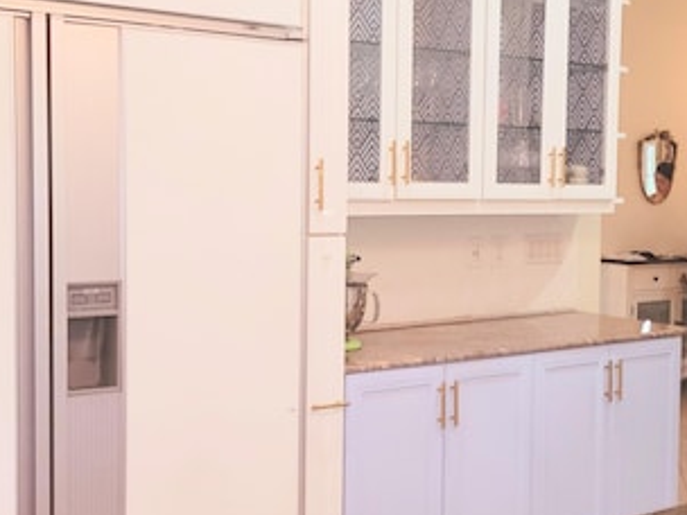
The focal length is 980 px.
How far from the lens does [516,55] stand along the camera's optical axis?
352 centimetres

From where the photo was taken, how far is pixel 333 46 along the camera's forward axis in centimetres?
271

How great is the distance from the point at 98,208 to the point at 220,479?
0.78m

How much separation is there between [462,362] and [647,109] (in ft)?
14.1

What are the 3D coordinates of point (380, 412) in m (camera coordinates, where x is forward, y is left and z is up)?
(2.94, -0.11, -0.46)

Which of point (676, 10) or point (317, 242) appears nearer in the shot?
point (317, 242)

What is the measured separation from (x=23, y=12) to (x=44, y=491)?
3.66 feet

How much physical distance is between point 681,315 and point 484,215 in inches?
129

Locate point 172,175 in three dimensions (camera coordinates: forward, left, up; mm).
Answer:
(2483, 425, 207)

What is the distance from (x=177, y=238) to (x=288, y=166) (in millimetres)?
365

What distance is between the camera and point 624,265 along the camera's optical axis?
6.26 meters

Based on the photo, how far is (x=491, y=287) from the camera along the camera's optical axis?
155 inches

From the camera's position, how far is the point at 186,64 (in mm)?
2478

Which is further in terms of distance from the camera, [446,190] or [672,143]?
[672,143]

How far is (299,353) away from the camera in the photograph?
8.86ft

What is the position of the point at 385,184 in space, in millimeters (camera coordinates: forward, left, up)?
(3230, -140, 243)

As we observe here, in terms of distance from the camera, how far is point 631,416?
355 cm

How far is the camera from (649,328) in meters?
3.70

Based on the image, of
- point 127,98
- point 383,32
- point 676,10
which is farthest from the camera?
point 676,10

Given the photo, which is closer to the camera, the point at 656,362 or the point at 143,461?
the point at 143,461

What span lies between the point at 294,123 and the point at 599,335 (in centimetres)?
150

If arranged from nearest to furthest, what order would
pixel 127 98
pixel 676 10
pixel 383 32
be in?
pixel 127 98 → pixel 383 32 → pixel 676 10

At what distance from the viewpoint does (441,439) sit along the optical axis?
308 centimetres
